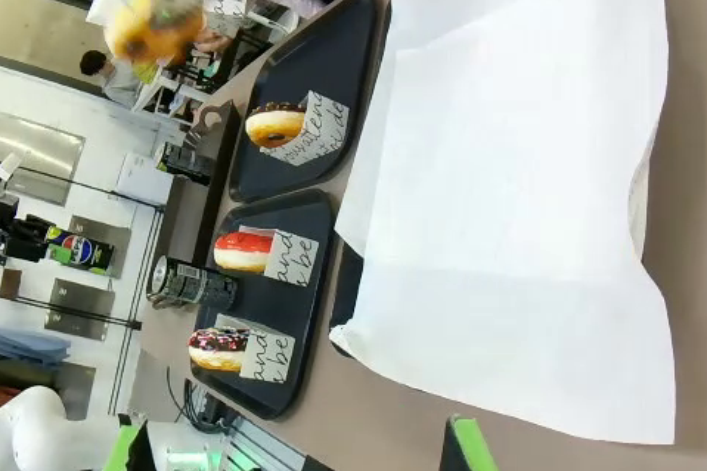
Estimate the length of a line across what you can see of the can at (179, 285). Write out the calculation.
Real span ≈ 12.1 cm
Opposite edges: (151, 277), (233, 302)
Span in pixels = √((233 - 151)² + (302 - 277)²) = 86 px
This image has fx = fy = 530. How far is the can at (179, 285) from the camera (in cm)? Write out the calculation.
Depth = focal length × real span / span in pixels = 530 × 12.1 / 86 = 74.6 cm
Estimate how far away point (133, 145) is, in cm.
401.2
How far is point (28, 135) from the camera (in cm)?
368.6
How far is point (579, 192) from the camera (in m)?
0.305
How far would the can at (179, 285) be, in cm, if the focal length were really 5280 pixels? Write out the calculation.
Depth = focal length × real span / span in pixels = 5280 × 12.1 / 86 = 742.9 cm
